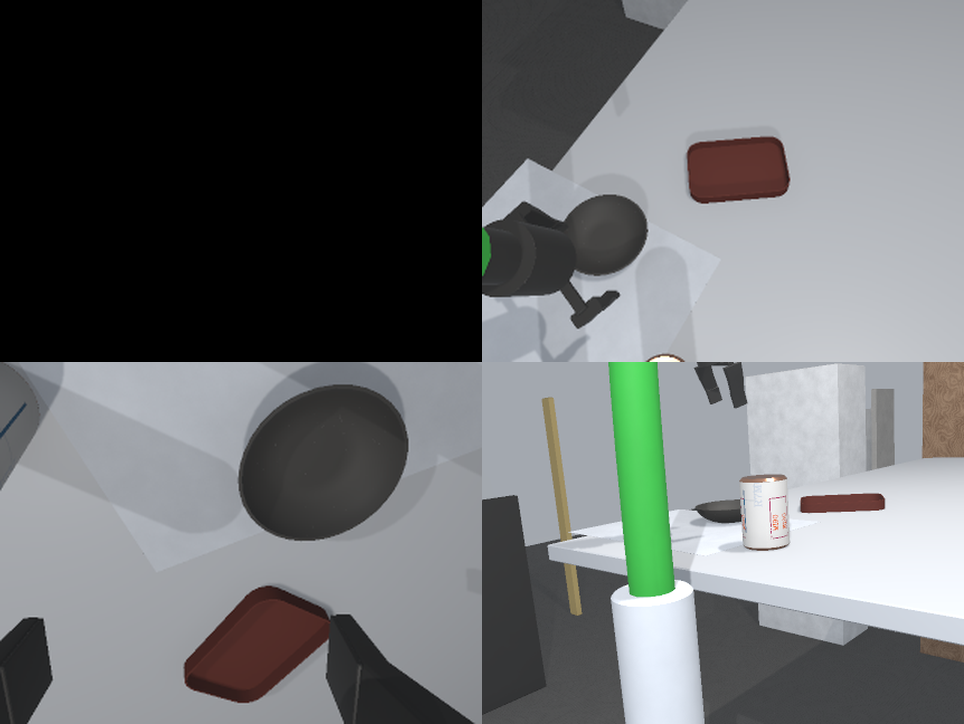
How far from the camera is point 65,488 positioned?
0.329 meters

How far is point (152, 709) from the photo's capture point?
1.811 ft

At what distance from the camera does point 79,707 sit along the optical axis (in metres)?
0.519

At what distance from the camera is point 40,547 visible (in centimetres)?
35.9

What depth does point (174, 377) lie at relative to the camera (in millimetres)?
291

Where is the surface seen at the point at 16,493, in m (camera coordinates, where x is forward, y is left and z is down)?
(0.322, 0.191, -0.042)

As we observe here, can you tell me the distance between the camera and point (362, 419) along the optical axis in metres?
0.331

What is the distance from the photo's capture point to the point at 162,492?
0.348m

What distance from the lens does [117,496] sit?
34.2 cm

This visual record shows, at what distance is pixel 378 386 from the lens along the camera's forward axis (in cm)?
32.7
